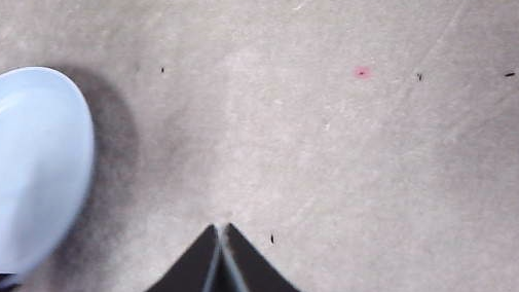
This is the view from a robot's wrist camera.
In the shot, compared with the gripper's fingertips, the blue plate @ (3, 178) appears higher.
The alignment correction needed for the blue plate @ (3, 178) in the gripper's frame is 20 cm left and 11 cm down.
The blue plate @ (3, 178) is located 35 cm from the end effector's fingertips.
